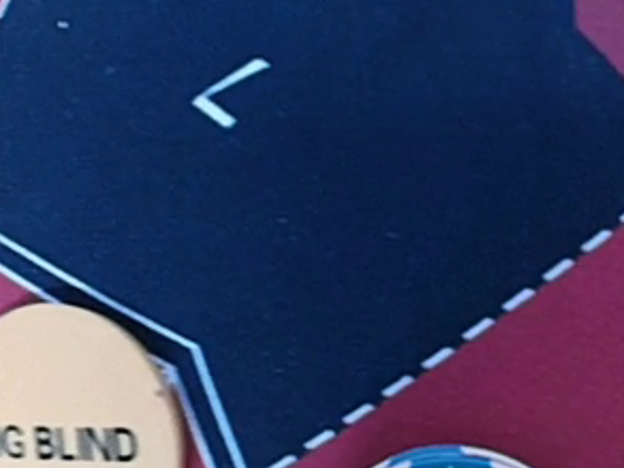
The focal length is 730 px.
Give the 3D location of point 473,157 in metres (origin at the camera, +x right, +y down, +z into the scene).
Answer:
(0.025, -0.012, 0.112)

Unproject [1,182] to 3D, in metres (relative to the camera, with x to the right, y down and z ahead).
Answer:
(-0.061, -0.009, 0.133)

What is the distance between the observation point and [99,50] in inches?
5.18

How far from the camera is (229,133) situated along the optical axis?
0.402 feet

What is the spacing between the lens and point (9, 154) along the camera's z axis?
133mm

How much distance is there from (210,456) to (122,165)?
5.2 centimetres

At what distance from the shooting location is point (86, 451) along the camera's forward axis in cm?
11.8

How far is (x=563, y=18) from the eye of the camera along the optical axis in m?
0.11

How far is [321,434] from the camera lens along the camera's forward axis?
112 millimetres

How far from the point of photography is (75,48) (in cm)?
13.3

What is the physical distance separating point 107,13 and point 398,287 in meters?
0.08

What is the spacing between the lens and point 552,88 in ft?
0.36

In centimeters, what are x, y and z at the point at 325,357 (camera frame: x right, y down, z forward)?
(0.2, 1.9, 11.4)

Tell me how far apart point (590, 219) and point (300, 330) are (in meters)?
0.05

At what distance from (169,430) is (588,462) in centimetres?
6.6

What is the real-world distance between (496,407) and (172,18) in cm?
8.8

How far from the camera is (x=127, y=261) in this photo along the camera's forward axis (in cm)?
12.4
